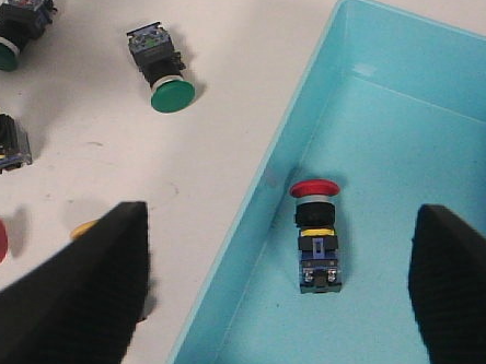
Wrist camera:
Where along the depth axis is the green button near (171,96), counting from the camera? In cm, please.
45.6 cm.

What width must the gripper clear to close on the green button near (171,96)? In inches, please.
1.4 in.

